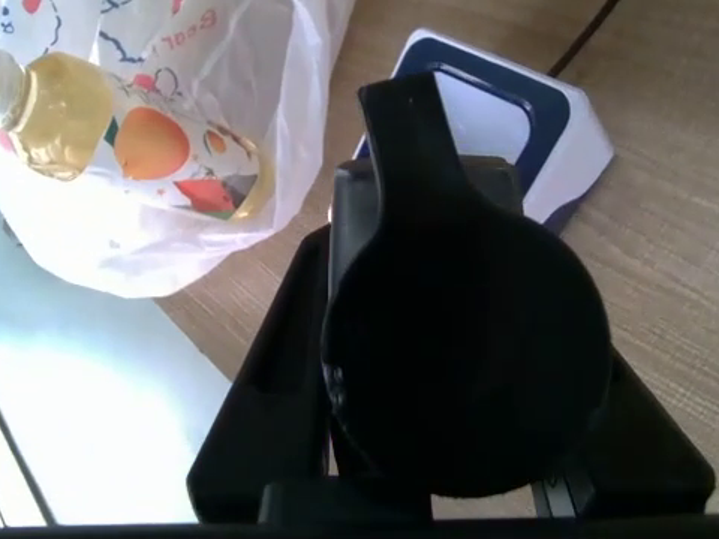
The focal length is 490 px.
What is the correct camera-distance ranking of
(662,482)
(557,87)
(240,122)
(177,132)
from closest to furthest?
(662,482) → (557,87) → (177,132) → (240,122)

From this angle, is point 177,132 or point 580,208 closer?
point 580,208

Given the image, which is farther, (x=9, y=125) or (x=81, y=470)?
(x=81, y=470)

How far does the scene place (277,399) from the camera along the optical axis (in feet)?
0.27

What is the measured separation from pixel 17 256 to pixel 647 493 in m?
2.38

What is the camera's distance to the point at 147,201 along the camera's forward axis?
1.001 feet

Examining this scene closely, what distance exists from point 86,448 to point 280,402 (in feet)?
5.83

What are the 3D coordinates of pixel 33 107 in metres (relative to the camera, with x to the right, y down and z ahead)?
(-0.158, -0.079, 0.239)

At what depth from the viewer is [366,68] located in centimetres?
32.0

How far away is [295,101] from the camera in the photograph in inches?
11.27

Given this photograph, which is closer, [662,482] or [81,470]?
[662,482]

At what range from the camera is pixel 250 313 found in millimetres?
342

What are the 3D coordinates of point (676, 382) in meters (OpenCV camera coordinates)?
(0.133, 0.048, 0.203)

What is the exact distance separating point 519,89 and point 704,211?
0.10 metres

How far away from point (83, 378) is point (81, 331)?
157 mm

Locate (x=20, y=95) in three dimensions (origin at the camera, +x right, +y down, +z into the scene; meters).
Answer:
(-0.162, -0.084, 0.235)

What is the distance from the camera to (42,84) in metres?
0.24

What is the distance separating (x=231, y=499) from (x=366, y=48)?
0.31m

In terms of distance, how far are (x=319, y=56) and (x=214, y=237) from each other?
12.4 cm

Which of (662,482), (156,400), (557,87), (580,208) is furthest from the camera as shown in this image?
(156,400)

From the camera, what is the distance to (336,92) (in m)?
0.33

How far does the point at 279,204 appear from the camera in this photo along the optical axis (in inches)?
11.21

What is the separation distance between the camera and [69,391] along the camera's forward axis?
1639 mm
